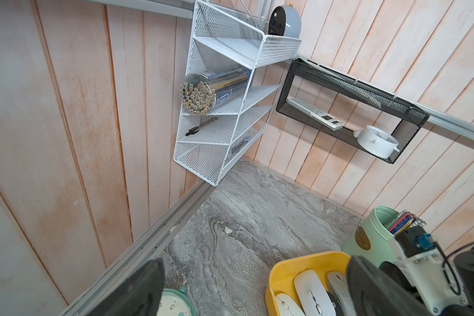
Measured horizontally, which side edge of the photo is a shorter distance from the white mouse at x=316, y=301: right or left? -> Right
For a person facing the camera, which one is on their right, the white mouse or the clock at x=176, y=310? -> The clock
